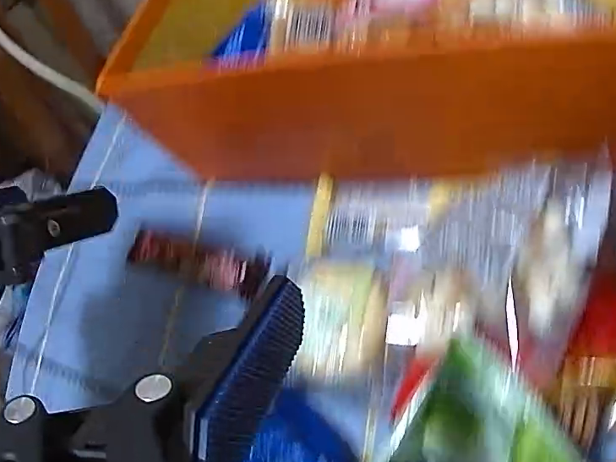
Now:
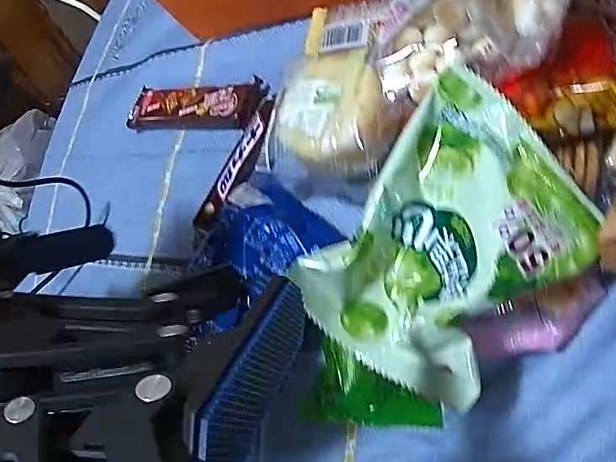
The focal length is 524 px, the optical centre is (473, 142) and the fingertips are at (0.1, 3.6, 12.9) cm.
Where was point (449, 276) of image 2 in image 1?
out of view
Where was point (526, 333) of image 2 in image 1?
out of view
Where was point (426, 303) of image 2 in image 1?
out of view
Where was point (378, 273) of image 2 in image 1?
out of view
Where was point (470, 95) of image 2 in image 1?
[477, 377]
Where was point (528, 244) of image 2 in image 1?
out of view
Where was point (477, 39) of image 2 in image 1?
[489, 295]
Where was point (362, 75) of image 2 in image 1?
[368, 297]
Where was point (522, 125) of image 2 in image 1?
[527, 397]
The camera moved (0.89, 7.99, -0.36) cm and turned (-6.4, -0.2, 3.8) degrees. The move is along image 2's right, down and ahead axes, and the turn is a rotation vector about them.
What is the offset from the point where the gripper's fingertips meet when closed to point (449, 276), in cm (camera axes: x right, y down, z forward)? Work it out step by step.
In image 1: out of view, so can't triangulate
Depth: about 17.3 cm
Right of the camera = (x - centre x) * depth / focal length = (449 - 473) * 17.3 / 524 = -0.8 cm
Down from the camera = (y - centre y) * depth / focal length = (276 - 142) * 17.3 / 524 = 4.4 cm
From the fingertips = (right, down, depth) - fingertips = (-0.8, 4.4, 17.3) - (0.1, 3.6, 12.9) = (-0.9, 0.8, 4.4) cm
Between the fingers? no
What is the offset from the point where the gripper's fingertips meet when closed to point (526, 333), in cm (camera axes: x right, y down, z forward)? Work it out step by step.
In image 1: out of view, so can't triangulate
Depth: about 19.1 cm
Right of the camera: about 2.1 cm
Down from the camera: about 7.3 cm
From the fingertips = (right, down, depth) - fingertips = (2.1, 7.3, 19.1) - (0.1, 3.6, 12.9) = (2.0, 3.7, 6.2) cm
Between the fingers? no
